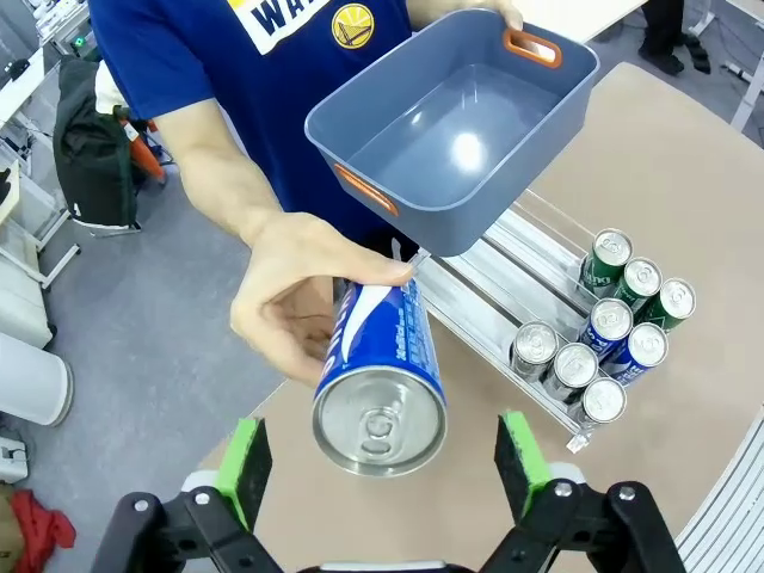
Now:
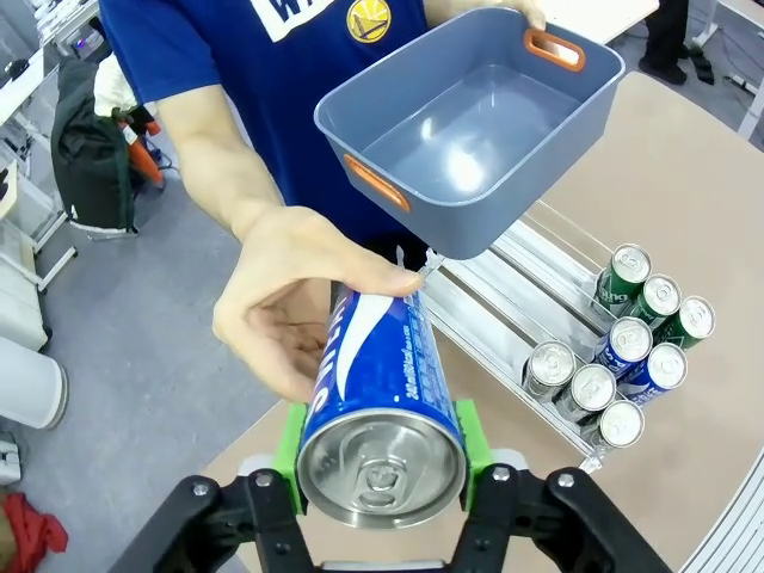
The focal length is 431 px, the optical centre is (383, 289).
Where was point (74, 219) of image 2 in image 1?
[77, 216]
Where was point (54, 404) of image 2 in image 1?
[60, 400]
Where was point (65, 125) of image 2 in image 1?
[66, 124]
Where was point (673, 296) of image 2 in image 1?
[654, 278]
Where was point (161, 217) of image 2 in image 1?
[163, 213]
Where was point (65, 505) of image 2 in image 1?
[72, 500]
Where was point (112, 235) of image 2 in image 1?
[115, 232]
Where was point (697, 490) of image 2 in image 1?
[684, 468]
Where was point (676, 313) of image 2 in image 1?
[656, 294]
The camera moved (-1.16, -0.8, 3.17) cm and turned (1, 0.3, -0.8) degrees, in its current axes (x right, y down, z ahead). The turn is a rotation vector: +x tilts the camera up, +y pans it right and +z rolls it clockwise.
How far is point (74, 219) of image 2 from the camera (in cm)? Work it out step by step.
In image 1: (77, 216)
Lens distortion: too large to triangulate
Estimated depth ≈ 181.6 cm
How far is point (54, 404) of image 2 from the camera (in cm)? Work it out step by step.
In image 1: (60, 400)
Lens distortion: too large to triangulate
Estimated depth ≈ 160.6 cm
